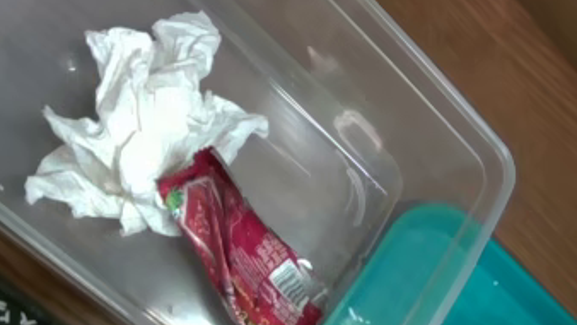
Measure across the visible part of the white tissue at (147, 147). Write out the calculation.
Actual size ≈ 12.3 cm
Edge pixels: (121, 227), (191, 14)
Apparent size = √((191 - 121)² + (227 - 14)²) = 224 px
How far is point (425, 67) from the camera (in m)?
0.276
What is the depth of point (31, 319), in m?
0.297
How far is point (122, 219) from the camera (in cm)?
28.9
